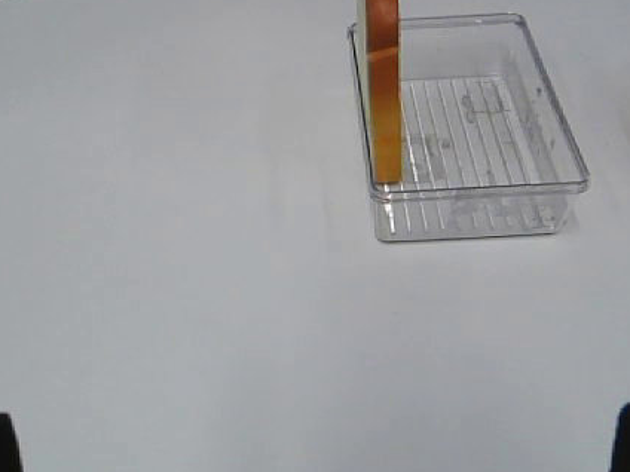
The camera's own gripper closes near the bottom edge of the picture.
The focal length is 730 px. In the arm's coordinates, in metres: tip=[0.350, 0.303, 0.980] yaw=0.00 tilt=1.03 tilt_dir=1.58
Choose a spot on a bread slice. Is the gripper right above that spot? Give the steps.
Bread slice: at (381, 63)
Going straight down, the gripper lands: below the image
Offset right in the image ≈ 0.041 m
Offset up in the image ≈ 0.322 m
Image right, in the arm's axes = (cos(yaw), sin(yaw)) = (cos(0.00), sin(0.00)) = (1.000, 0.000)
Image up, in the arm's axes = (-sin(yaw), cos(yaw)) = (0.000, 1.000)
Move = offset right × image right + offset up × image up = 0.041 × (1.000, 0.000) + 0.322 × (0.000, 1.000) = (0.041, 0.322) m
New position = tip + move = (0.350, 0.303) + (0.041, 0.322) = (0.391, 0.625) m
Distance to move = √(0.041² + 0.322²) = 0.325 m
Lined up (within 0.02 m)? 0.325 ≥ 0.02, so no
